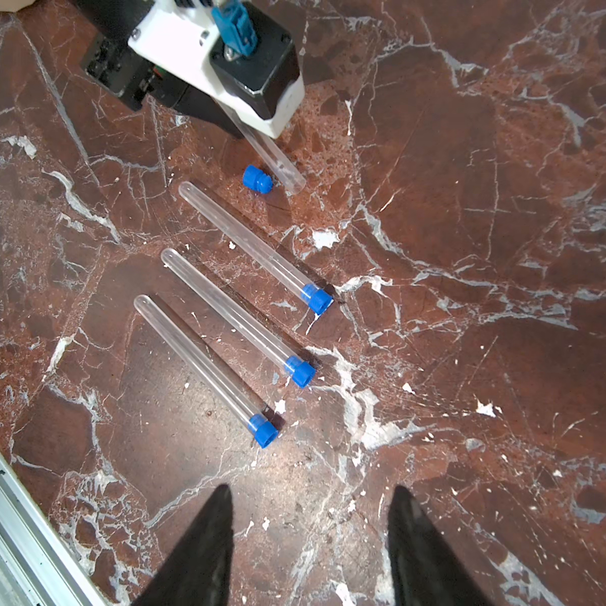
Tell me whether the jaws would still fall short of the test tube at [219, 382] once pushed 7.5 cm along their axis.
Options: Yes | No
Yes
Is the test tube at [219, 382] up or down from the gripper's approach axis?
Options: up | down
down
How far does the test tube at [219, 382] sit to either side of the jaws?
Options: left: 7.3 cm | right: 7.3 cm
left: 7.3 cm
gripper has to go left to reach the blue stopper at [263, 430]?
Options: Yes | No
Yes
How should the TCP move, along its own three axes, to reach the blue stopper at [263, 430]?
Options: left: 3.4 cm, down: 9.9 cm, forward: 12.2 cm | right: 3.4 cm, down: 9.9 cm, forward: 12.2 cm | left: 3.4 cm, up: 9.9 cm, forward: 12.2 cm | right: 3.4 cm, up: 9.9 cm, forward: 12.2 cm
left: 3.4 cm, down: 9.9 cm, forward: 12.2 cm
